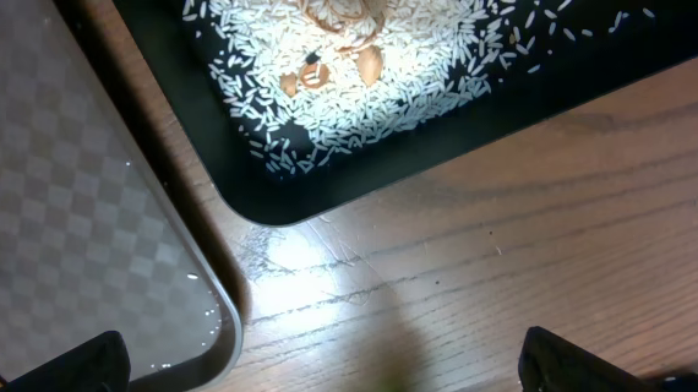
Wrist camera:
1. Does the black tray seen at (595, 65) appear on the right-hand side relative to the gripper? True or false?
True
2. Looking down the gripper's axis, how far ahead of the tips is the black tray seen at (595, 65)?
0.115 m along the approach axis.
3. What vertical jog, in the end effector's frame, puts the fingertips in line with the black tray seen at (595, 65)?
It's 0.061 m up in the gripper's frame.
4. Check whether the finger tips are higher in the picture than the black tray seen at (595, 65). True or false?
False.
